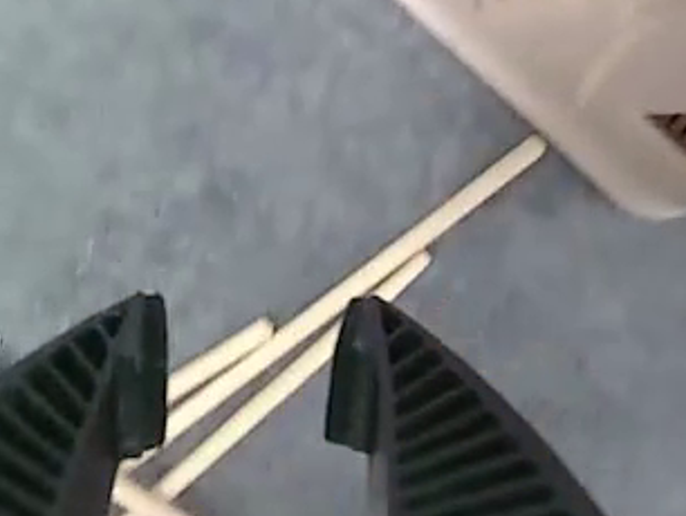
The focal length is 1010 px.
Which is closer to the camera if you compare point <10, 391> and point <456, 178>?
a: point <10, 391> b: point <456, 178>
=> a
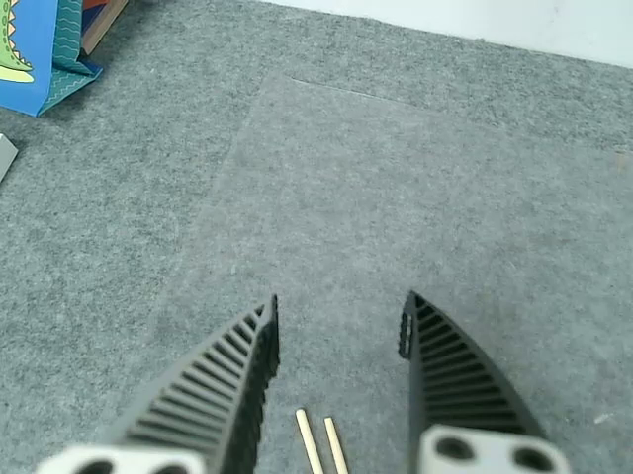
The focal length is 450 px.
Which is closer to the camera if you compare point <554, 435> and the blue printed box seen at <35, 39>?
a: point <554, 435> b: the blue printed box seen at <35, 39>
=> a
